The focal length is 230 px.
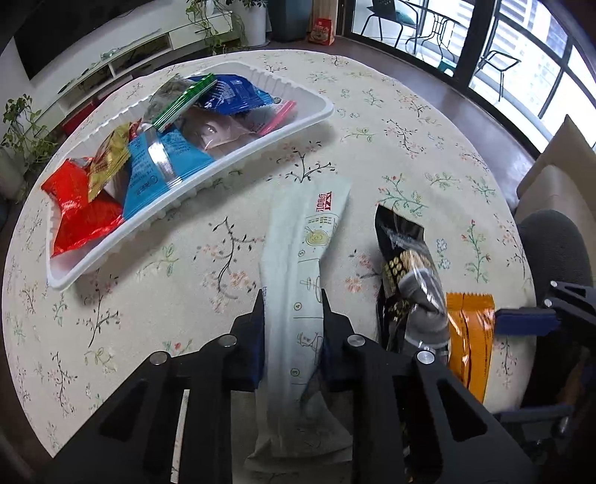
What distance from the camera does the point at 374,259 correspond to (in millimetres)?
134

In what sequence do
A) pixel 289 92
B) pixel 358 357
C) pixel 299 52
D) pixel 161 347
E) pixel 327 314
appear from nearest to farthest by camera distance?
pixel 358 357 → pixel 327 314 → pixel 161 347 → pixel 289 92 → pixel 299 52

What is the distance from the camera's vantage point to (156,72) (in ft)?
0.973

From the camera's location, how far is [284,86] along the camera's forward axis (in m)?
0.199

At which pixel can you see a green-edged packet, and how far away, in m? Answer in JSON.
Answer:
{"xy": [186, 101], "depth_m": 0.144}

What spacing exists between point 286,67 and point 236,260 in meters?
0.289

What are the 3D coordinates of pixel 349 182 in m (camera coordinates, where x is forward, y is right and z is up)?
(0.157, 0.042, 0.040)

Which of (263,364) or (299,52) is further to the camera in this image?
(299,52)

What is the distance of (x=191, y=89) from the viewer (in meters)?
0.142

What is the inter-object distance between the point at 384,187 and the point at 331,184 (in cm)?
4.5

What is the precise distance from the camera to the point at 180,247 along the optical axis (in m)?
0.138

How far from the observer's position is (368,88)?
235mm

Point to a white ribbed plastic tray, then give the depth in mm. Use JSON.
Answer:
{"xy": [259, 145], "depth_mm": 145}

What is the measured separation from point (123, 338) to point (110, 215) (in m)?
0.088

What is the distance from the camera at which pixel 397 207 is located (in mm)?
151

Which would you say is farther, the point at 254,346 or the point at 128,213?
the point at 128,213

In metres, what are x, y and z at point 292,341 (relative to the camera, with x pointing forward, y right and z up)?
(0.074, 0.000, -0.035)

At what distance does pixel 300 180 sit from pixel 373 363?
0.431 feet

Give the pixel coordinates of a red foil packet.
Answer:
[80,212]

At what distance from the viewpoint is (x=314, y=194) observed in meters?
0.140
